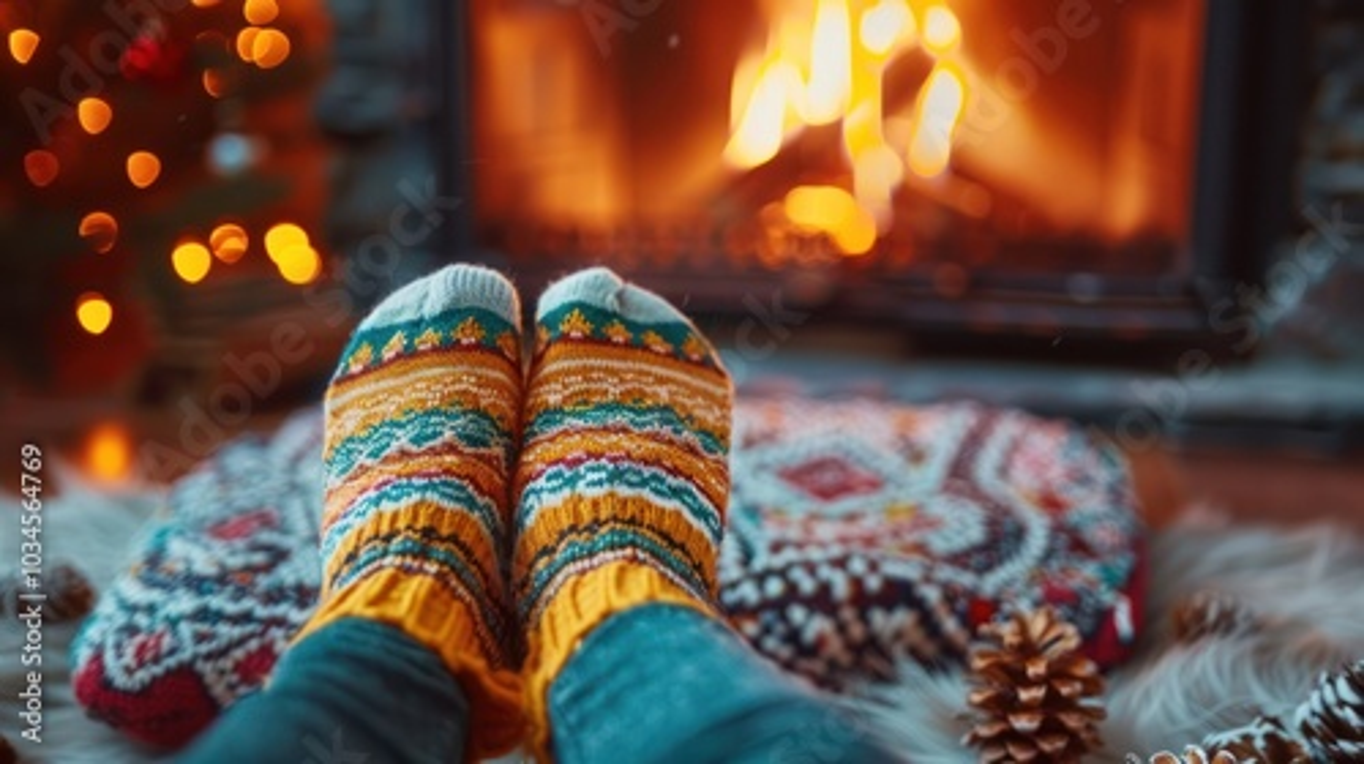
Operator: How much is the width of the knitted sock at (617,470)? Answer in inches. Digits only.
Robot: 4.1
